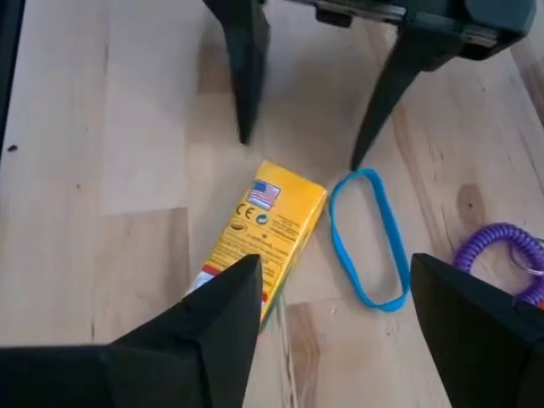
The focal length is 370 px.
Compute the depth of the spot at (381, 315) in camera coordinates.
~175 mm
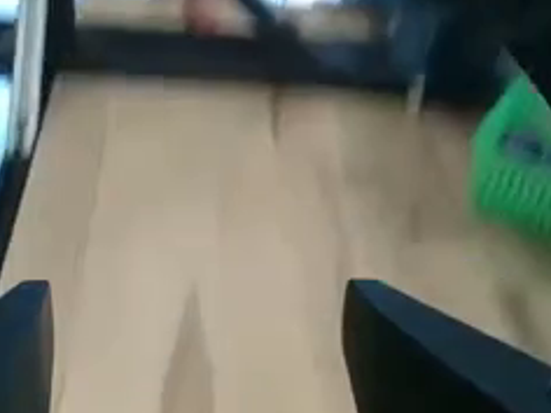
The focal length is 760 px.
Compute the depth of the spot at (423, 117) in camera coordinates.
~670 mm
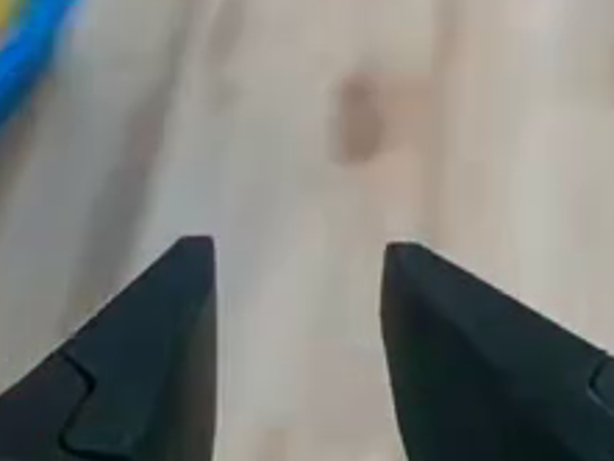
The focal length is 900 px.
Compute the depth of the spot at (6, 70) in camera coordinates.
~239 mm
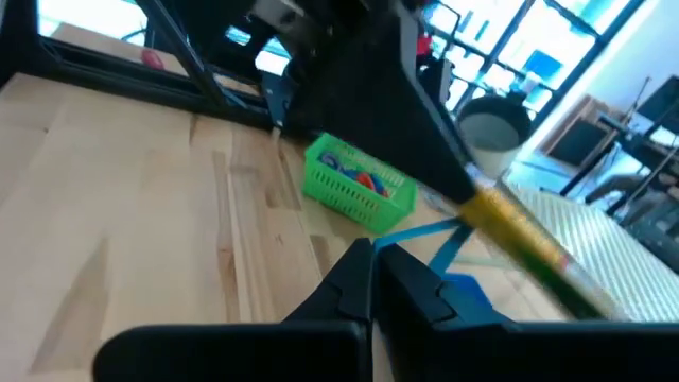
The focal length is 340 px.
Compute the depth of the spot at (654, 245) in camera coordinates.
~2617 mm
